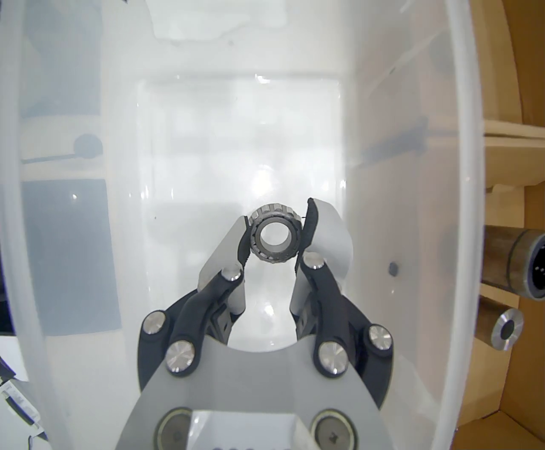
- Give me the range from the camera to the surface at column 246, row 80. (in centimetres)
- 16.4 cm.
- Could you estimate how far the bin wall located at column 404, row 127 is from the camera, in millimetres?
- 113 mm.
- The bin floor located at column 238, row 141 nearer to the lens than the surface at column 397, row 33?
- No.
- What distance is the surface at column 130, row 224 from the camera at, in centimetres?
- 16.3 cm.
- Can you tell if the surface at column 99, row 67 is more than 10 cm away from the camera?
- Yes.
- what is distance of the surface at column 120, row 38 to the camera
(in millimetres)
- 154 mm.
